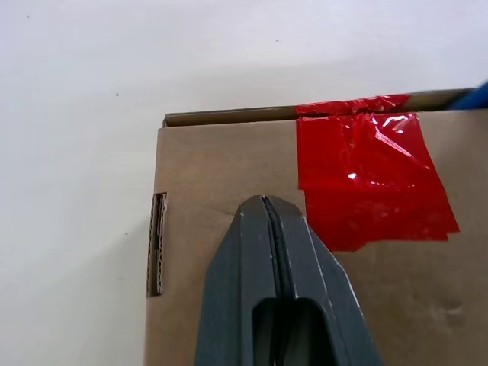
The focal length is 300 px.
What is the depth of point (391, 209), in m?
0.096
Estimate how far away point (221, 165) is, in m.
0.107
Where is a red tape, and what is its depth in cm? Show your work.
Pixel: (365, 179)
Opposite edges: (299, 187), (435, 171)
Size in pixels = sqrt((435 - 299)^2 + (187 - 171)^2) = 137 px
Physical size ≈ 4.7 cm
Distance = focal length * physical size / size in pixels = 300 * 4.7 / 137 = 10.3 cm
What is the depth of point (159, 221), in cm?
10.1
